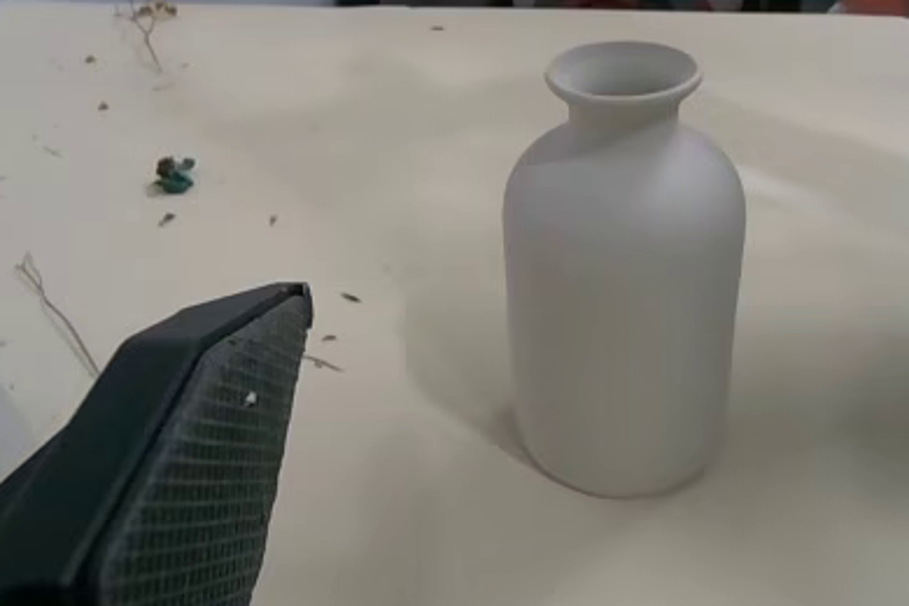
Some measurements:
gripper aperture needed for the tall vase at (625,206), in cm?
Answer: roughly 7 centimeters
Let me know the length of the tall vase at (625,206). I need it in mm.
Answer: roughly 141 millimeters
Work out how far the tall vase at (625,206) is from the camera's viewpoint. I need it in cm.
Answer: roughly 25 centimeters
